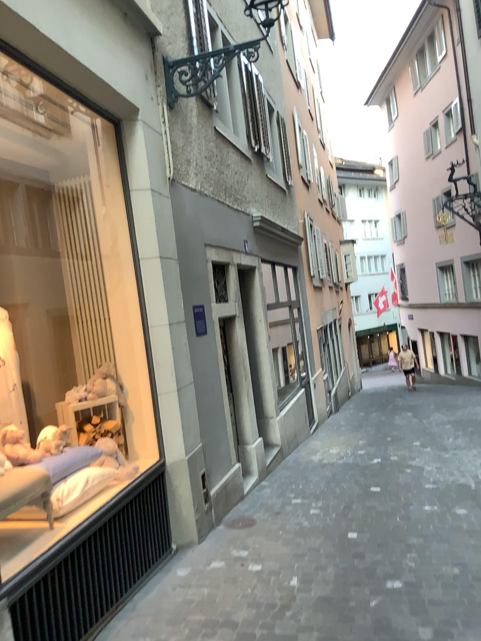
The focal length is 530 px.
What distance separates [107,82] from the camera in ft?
12.0

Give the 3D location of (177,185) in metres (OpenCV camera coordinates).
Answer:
(-0.56, -1.18, 4.72)

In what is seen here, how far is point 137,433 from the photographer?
4156 millimetres

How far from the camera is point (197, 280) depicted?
190 inches

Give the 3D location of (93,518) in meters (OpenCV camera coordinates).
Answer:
(-0.85, 1.14, 3.04)

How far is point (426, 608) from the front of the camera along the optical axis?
2.90 m

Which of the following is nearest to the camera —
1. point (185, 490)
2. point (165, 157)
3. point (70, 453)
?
point (70, 453)

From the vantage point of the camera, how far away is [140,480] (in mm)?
3666

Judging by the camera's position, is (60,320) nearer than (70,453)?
No

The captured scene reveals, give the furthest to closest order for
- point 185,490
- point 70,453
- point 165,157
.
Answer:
point 165,157 → point 185,490 → point 70,453

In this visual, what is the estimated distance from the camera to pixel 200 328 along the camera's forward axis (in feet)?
15.9

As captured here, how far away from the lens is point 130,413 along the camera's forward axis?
13.7 feet

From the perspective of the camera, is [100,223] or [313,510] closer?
[100,223]

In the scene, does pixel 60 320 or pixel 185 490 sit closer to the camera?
pixel 185 490

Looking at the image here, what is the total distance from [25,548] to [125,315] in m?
1.99

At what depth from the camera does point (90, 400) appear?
3.98m

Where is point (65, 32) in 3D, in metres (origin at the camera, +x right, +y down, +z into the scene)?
(-1.05, -1.70, 3.17)

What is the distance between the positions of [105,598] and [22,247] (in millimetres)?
2676

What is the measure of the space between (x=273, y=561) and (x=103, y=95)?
3.42 m

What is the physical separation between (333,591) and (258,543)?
3.13 feet

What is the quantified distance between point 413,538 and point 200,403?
207 cm

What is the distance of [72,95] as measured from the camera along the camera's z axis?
3527 millimetres

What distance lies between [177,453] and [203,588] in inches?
42.3
